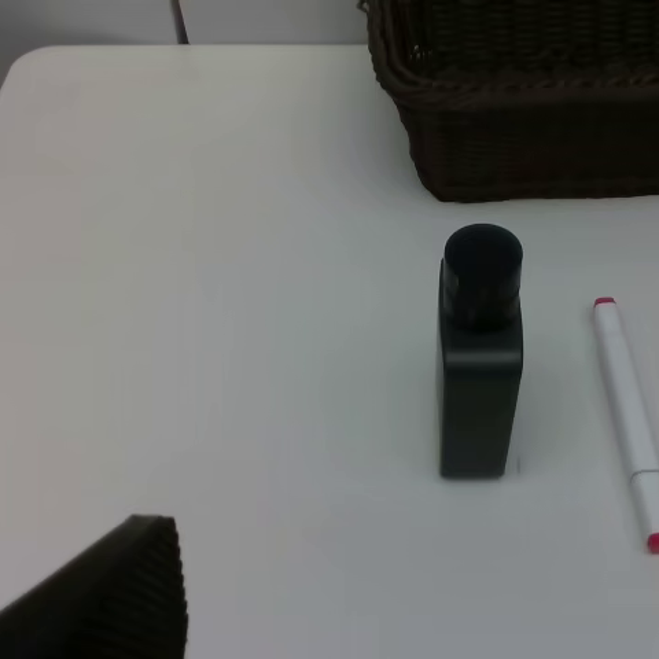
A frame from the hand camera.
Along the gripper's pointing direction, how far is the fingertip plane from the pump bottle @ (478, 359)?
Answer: 21.3 centimetres more.
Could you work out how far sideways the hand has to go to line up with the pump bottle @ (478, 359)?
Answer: My estimate is 1.4 centimetres to the right.
